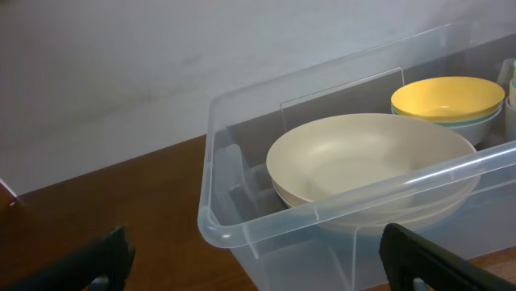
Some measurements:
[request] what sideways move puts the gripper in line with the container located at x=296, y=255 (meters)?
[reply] right: 0.027
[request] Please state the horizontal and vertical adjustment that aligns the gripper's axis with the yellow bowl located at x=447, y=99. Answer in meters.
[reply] right: 0.275; down: 0.034
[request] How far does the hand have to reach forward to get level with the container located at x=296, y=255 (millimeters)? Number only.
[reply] 61
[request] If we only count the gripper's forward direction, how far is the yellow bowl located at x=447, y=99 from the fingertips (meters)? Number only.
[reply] 0.300
